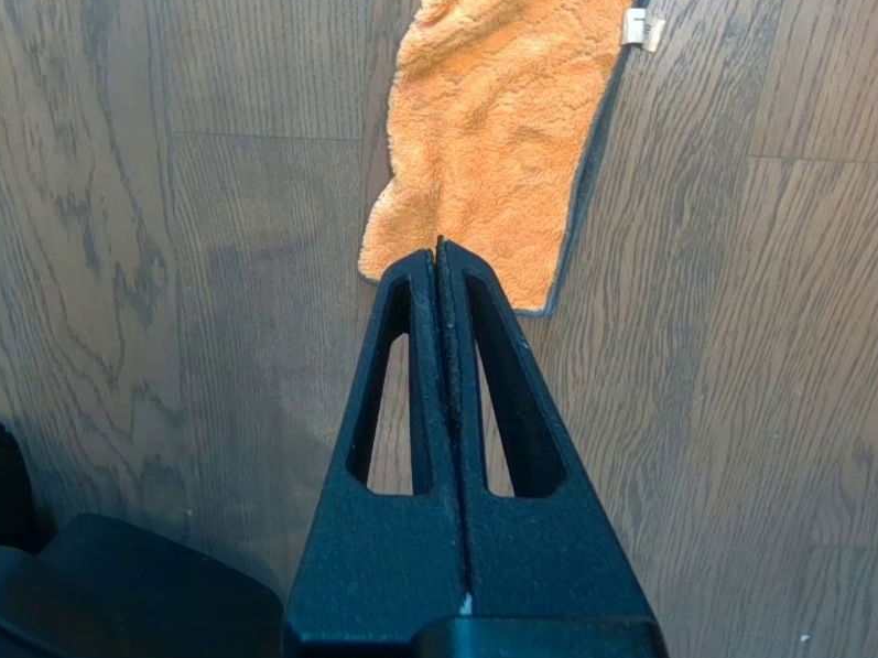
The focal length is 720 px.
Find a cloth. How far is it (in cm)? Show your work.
Pixel: (508, 107)
Edges: (391, 87), (593, 130)
Apparent size = √((593 − 391)² + (130 − 87)²) = 207 px
True size ≈ 12.9 cm
Distance from the camera = focal length × true size ÷ apparent size = 720 × 12.9 ÷ 207 = 44.9 cm
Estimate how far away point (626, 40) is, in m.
0.420
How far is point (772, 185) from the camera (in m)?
0.467
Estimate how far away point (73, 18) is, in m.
0.442
